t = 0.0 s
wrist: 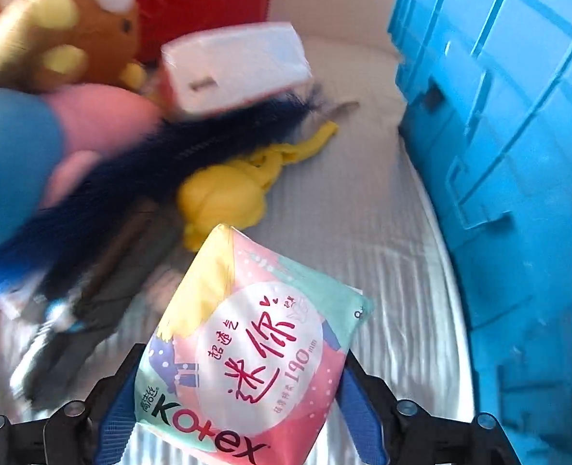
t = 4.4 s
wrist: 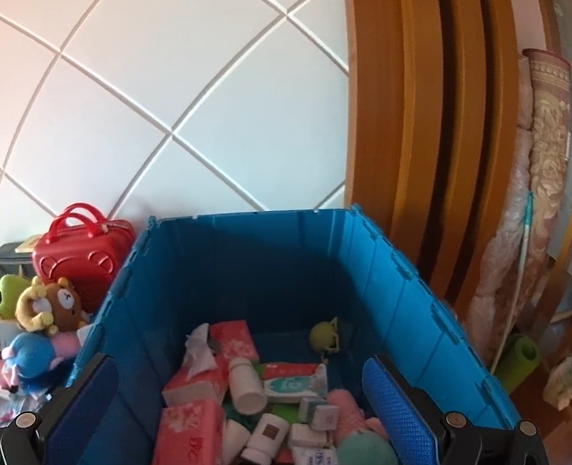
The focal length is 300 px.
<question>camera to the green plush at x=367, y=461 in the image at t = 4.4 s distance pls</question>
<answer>About 29.3 centimeters.</answer>
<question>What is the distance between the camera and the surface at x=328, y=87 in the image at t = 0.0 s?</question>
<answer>I'd say 34.8 centimeters.</answer>
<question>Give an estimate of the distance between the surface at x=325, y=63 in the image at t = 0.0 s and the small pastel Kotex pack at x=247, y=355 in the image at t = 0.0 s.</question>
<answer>About 41.9 centimeters.</answer>
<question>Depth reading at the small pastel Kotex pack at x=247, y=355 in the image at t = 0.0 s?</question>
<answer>Somewhere near 9.4 centimeters.</answer>
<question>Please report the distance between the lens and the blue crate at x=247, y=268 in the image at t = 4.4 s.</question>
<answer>About 59.1 centimeters.</answer>
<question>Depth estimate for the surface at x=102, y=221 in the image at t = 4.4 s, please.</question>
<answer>Approximately 65.6 centimeters.</answer>
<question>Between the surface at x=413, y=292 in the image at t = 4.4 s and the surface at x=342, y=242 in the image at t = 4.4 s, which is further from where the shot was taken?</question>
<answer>The farther one is the surface at x=342, y=242 in the image at t = 4.4 s.</answer>
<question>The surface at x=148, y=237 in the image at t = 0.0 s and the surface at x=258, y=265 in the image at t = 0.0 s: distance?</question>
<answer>approx 7.9 centimeters</answer>
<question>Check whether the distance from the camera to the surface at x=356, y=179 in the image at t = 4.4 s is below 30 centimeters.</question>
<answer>No.</answer>
